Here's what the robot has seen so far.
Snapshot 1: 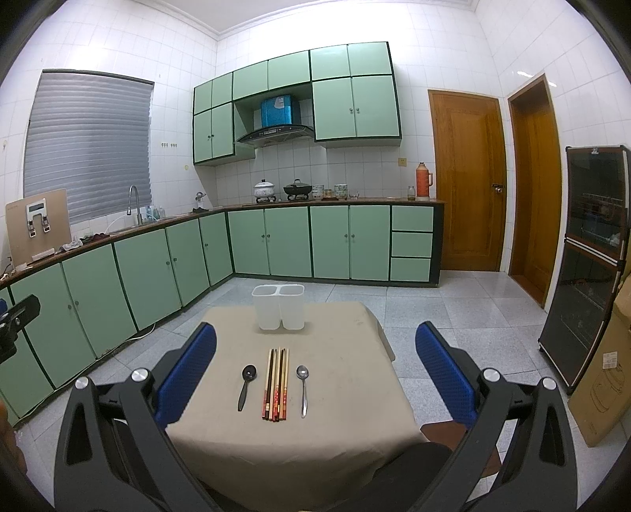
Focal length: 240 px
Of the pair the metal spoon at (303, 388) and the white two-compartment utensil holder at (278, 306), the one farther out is the white two-compartment utensil holder.
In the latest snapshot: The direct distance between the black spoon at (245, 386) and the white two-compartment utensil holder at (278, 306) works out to 0.27 metres.
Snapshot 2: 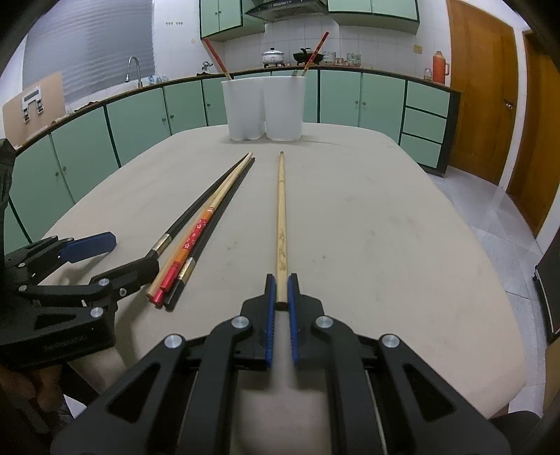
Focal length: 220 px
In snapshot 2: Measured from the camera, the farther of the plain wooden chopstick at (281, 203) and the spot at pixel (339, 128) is the spot at pixel (339, 128).
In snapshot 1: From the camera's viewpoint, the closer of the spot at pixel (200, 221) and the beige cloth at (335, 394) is the beige cloth at (335, 394).
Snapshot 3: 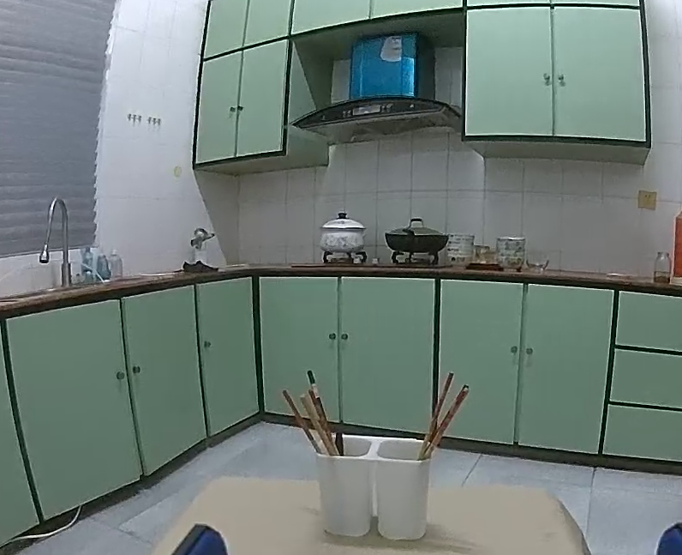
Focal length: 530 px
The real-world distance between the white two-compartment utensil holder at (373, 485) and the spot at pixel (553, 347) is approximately 1.54 metres.
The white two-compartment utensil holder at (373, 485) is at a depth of 0.65 metres.
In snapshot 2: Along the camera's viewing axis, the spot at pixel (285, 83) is 0.30 metres out.
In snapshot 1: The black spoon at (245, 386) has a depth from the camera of 0.48 metres.
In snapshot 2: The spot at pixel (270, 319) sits 0.08 metres from the camera.
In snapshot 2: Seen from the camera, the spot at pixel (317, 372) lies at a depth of 0.09 metres.
